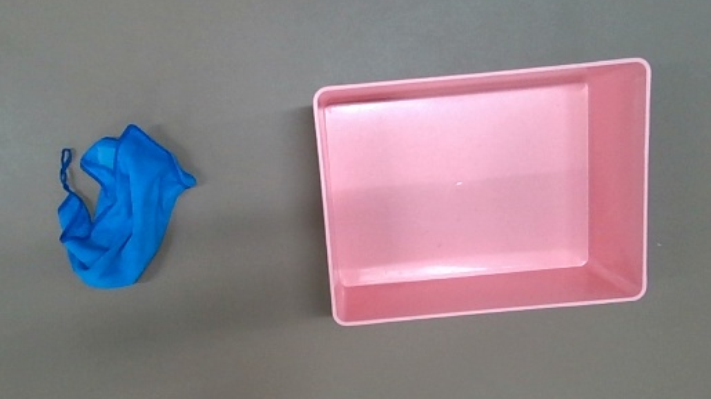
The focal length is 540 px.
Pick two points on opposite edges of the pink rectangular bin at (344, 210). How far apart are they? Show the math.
True size ≈ 33.8 cm
Edge pixels: (324, 208), (647, 178)
Size in the image = √((647 - 324)² + (208 - 178)²) = 324 px
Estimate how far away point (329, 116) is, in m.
0.611
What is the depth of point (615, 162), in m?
0.567
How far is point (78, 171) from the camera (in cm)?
62.8
